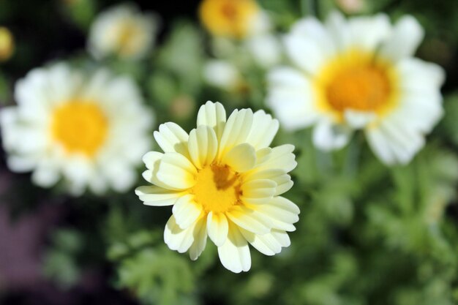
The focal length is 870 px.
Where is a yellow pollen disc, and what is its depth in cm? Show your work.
Pixel: (357, 85)
Endpoints: (317, 85), (394, 85)
Size in the image = 394 - 317 = 77 px
True size ≈ 2.4 cm
Distance = focal length × true size / size in the image = 870 × 2.4 / 77 = 27.1 cm
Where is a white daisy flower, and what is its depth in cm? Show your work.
Pixel: (358, 85)
Endpoints: (273, 70), (442, 108)
Size in the image = √((442 - 273)² + (108 - 70)²) = 173 px
True size ≈ 5.2 cm
Distance = focal length × true size / size in the image = 870 × 5.2 / 173 = 26.2 cm
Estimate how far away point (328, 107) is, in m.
0.264
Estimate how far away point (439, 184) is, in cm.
31.4
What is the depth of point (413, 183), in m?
0.288
